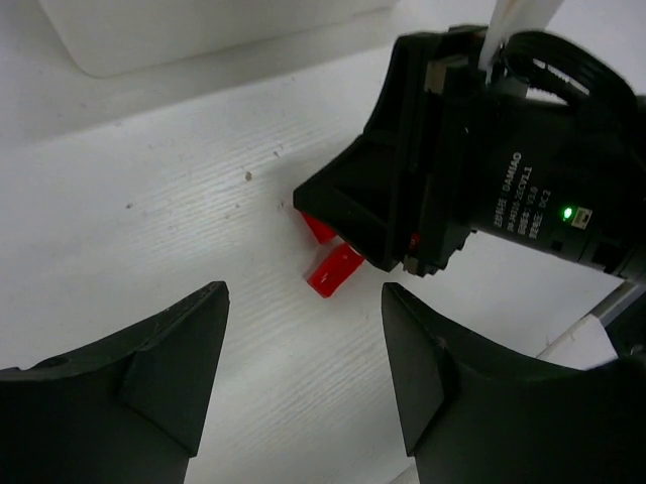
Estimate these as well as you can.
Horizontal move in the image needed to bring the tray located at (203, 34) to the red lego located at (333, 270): right.
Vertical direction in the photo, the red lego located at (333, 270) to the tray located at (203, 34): up.
